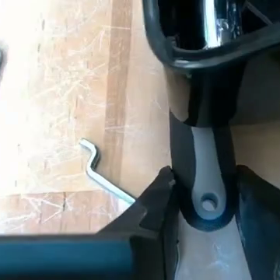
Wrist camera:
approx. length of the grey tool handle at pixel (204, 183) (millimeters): 37
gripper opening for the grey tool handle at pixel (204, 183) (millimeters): 23
